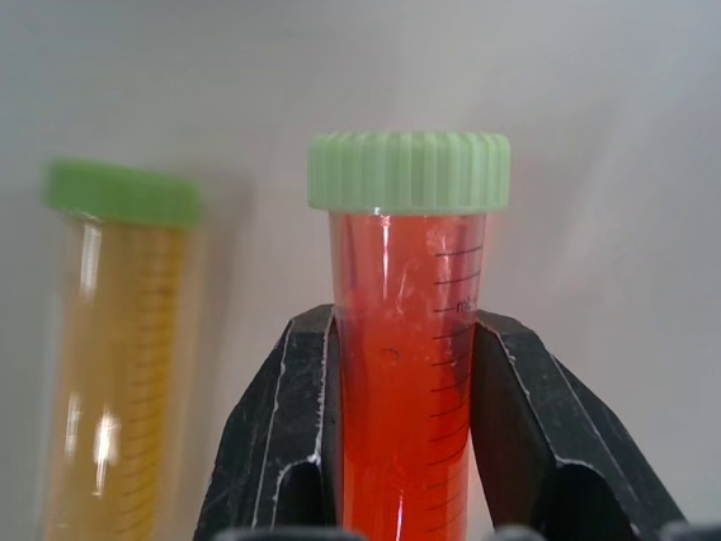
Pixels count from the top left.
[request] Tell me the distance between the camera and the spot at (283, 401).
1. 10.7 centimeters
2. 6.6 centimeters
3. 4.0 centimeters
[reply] 2. 6.6 centimeters
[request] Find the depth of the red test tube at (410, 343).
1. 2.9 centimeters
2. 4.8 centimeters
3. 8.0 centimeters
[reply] 3. 8.0 centimeters
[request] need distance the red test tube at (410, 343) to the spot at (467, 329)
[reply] 1.1 centimeters
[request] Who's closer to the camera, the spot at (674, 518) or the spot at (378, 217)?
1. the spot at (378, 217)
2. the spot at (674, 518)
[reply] 2. the spot at (674, 518)
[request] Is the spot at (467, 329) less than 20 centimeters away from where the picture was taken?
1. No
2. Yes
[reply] 2. Yes
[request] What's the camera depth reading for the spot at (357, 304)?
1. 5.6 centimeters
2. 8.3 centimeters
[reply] 2. 8.3 centimeters
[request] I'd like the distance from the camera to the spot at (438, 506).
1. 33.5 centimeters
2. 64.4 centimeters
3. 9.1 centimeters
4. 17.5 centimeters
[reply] 3. 9.1 centimeters
